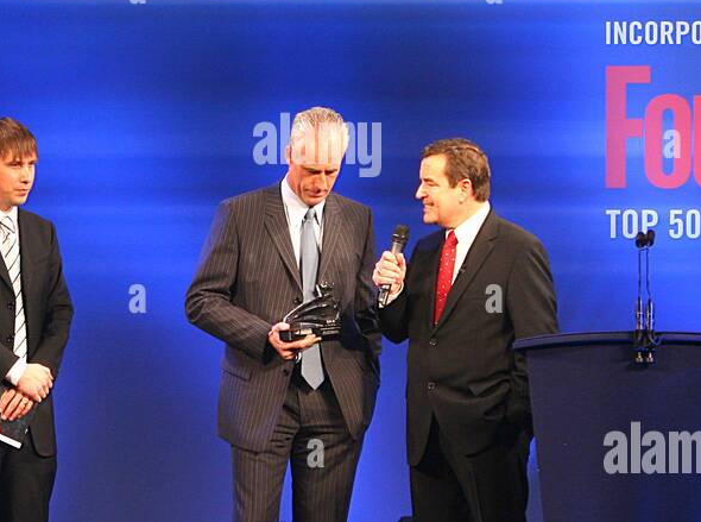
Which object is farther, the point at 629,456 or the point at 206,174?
the point at 206,174

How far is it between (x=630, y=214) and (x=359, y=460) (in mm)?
1349

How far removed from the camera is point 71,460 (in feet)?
23.9

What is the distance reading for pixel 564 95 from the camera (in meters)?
7.20

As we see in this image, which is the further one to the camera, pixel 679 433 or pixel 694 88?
pixel 694 88

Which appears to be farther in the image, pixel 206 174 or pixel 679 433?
pixel 206 174

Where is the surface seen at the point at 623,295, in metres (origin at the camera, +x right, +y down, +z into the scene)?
(1.00, 0.13, 7.21)

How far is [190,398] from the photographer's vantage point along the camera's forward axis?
7292mm

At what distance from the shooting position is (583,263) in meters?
7.22

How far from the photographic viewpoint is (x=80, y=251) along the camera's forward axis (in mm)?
7240

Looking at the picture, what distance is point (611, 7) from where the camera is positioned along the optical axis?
7172 mm

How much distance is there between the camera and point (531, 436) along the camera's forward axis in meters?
6.41

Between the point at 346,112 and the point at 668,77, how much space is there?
1191 millimetres

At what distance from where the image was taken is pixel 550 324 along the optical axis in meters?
6.35

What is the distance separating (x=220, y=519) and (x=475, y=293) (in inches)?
60.0

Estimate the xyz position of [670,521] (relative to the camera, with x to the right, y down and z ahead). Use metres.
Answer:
(0.89, 0.72, 5.47)

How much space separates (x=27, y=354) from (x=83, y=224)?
704mm

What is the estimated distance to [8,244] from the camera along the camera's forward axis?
669 cm

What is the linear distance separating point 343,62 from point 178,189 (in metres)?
0.77

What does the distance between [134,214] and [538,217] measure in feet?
4.91

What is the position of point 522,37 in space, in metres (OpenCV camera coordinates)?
(0.63, -0.82, 7.19)
